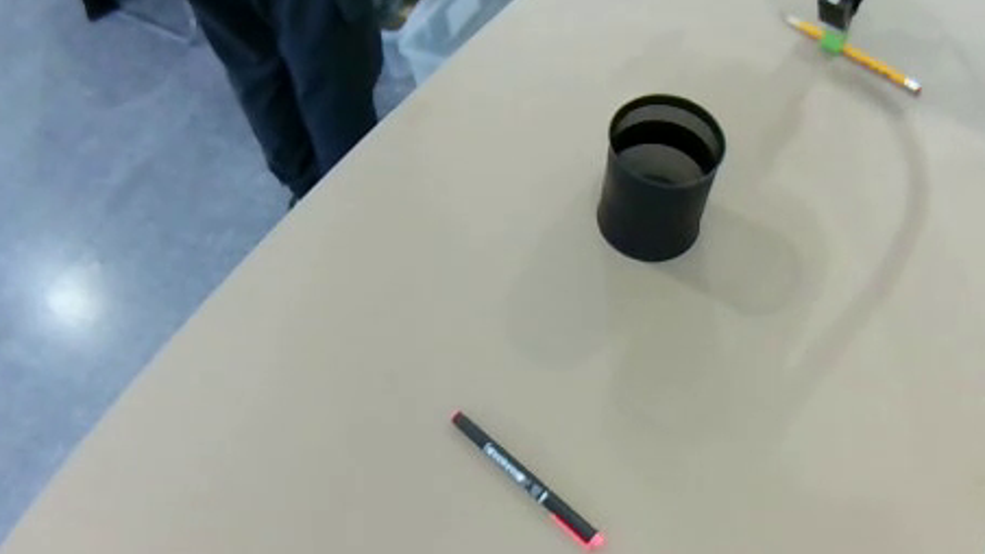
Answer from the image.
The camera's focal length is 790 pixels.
the pen holder physical width - 0.07m
the pen holder at (x=665, y=140) → the black pen at (x=524, y=478) length - 0.27m
